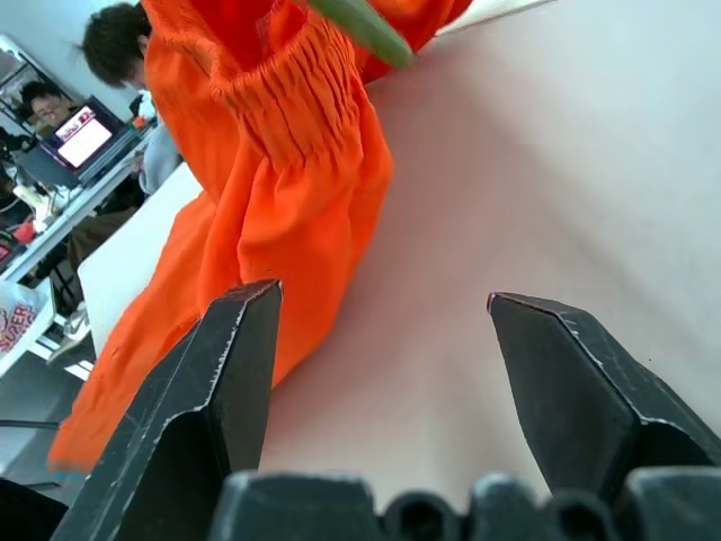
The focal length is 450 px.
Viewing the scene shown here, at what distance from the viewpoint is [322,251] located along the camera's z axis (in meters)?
0.17

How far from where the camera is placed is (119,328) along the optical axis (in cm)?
30.8

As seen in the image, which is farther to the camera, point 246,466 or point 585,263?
point 585,263

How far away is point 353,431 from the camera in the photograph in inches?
6.11

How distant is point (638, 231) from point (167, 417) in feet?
0.49

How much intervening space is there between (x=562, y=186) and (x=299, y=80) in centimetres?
10.9

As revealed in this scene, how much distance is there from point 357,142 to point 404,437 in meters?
0.10

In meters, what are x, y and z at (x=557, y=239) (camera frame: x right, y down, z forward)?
(0.073, -0.011, 0.160)

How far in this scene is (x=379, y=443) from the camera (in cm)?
14.6

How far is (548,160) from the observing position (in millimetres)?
190

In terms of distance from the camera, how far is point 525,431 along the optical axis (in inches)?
3.47

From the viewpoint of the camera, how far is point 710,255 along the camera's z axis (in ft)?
0.41

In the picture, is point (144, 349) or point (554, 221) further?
point (144, 349)

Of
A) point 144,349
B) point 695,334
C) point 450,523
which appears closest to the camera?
point 450,523

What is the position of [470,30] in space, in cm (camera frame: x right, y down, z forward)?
(8.8, -18.0, 33.3)

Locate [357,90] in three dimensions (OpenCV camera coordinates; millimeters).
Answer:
(1, -67, 165)

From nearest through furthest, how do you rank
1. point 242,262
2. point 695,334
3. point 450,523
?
point 450,523 → point 695,334 → point 242,262

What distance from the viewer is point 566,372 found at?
0.234 feet

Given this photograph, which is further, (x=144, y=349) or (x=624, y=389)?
(x=144, y=349)

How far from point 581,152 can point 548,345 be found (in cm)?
13.6

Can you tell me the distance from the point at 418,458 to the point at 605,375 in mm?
84

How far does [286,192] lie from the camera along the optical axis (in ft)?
0.53
